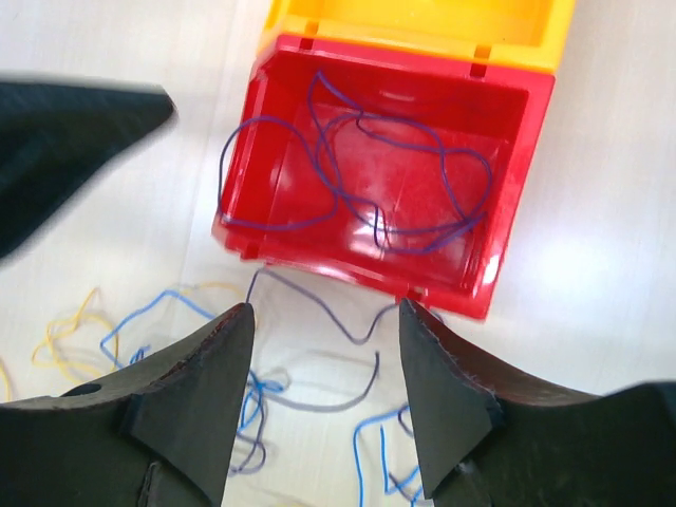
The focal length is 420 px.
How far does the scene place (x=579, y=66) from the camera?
0.256 m

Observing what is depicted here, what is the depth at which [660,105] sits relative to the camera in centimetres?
24.5

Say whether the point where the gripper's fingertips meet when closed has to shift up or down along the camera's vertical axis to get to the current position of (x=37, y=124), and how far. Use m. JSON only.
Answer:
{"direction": "up", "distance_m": 0.054}

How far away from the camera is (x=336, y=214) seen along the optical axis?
0.291m

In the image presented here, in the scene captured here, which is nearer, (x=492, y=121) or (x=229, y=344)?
(x=229, y=344)

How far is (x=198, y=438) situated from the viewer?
3.58 inches

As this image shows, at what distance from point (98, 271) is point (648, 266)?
0.396 metres

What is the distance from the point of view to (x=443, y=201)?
27.3 centimetres

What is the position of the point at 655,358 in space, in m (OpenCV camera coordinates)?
(0.186, 0.060, 0.244)

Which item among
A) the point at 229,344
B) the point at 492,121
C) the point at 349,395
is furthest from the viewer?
the point at 349,395

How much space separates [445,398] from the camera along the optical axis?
0.086 m

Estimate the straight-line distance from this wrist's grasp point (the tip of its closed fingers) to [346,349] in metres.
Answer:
0.149

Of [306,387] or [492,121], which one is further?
[306,387]

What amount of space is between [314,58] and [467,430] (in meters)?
0.211

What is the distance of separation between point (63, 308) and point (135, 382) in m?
0.338

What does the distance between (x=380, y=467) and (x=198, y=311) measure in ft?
0.573

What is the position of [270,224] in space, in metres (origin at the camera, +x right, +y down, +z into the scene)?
(-0.050, -0.023, 0.300)

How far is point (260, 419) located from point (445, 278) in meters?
0.169

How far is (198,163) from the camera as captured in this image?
322mm

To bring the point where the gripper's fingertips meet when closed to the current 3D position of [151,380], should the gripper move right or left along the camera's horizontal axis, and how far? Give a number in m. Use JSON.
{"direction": "left", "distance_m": 0.031}

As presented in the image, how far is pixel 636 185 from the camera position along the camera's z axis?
247 millimetres

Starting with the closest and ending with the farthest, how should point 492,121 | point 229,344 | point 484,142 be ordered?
point 229,344, point 492,121, point 484,142

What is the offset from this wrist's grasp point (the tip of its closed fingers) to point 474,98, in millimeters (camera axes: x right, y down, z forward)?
(76, -103, 70)

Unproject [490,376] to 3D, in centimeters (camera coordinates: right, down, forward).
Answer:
(2.9, 2.3, 8.0)

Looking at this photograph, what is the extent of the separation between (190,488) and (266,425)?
0.232 m

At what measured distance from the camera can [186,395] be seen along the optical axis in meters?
0.085

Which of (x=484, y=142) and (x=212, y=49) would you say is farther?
(x=212, y=49)
